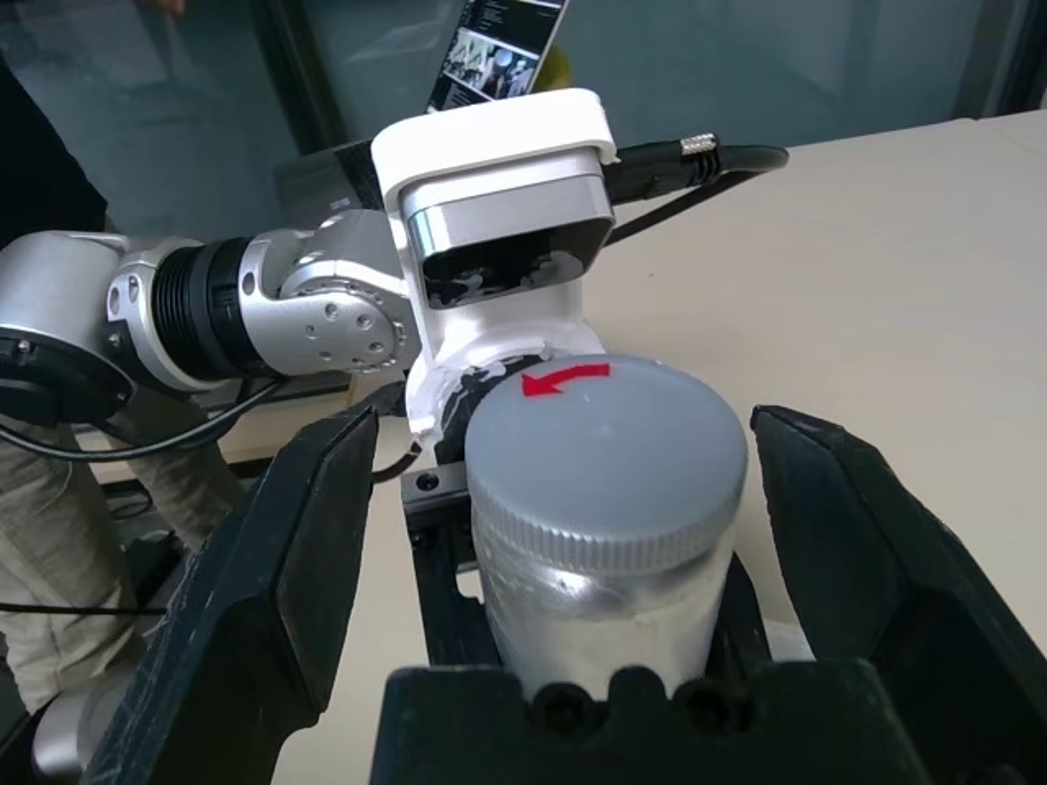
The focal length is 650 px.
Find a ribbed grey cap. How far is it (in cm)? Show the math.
Location: (609, 475)
Edge pixels: (467, 465), (746, 465)
Span in the image = 746 - 467 = 279 px
Physical span ≈ 4.6 cm
Distance from the camera = focal length × physical span / span in the image = 650 × 4.6 / 279 = 10.7 cm
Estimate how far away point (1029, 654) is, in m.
0.07
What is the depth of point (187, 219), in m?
1.08
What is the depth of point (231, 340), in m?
0.24
